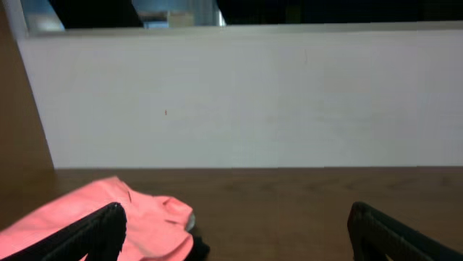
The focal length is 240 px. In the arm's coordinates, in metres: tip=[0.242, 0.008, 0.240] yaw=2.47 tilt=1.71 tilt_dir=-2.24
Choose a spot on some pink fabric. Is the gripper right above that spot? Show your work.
Pink fabric: pixel (158, 239)
Going straight down, the gripper lands: below the image
Offset right in the image ≈ -0.092 m
Offset up in the image ≈ 0.151 m
Image right, in the arm's axes = (cos(yaw), sin(yaw)) = (cos(2.47), sin(2.47)) = (-0.783, 0.622)
Image up, in the arm's axes = (-sin(yaw), cos(yaw)) = (-0.622, -0.783)
Move = offset right × image right + offset up × image up = -0.092 × (-0.783, 0.622) + 0.151 × (-0.622, -0.783) = (-0.022, -0.175) m
New position = tip + move = (0.242, 0.008) + (-0.022, -0.175) = (0.220, -0.167) m
Distance to move = √((-0.022)² + (-0.175)²) = 0.176 m
Lined up (within 0.02 m)? 0.176 ≥ 0.02, so no
